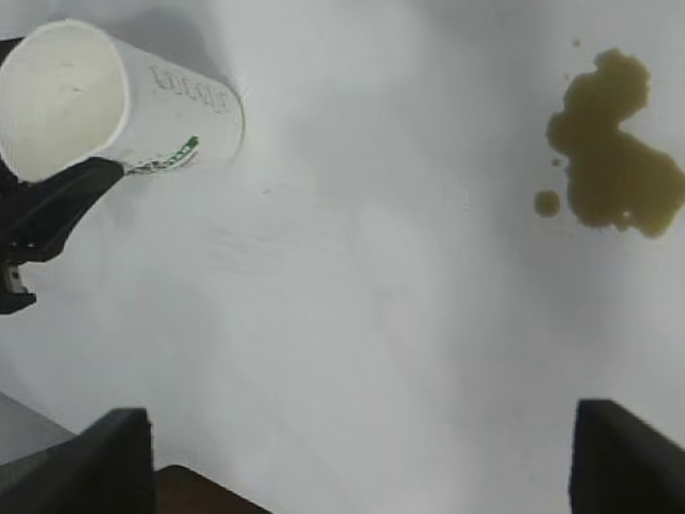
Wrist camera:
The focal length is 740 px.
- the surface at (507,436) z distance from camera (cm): 34.8
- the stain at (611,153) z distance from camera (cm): 30.1
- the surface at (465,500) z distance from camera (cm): 36.6
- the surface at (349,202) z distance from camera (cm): 38.8
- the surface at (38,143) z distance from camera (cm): 33.8
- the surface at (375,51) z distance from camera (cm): 36.4
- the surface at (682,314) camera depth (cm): 29.3
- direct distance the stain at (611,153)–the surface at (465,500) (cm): 18.1
